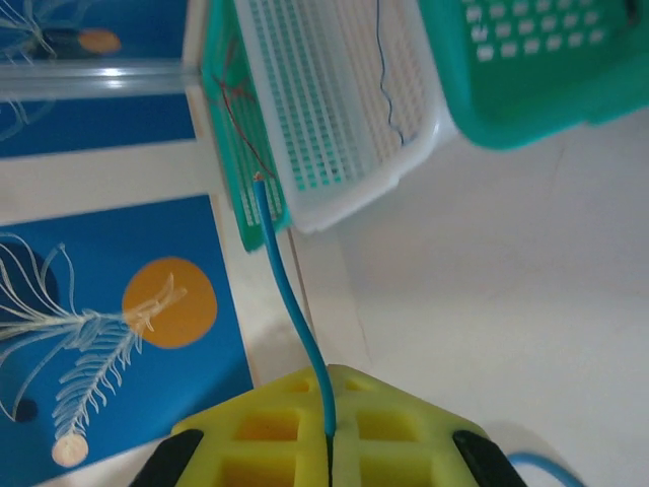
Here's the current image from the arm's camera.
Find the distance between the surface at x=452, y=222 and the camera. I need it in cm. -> 36.7
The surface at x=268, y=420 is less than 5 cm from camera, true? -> No
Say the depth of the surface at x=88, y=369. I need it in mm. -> 660
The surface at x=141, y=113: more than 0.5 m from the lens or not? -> Yes
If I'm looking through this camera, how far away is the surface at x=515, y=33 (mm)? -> 202
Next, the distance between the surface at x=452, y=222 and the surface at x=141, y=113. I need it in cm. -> 63.9
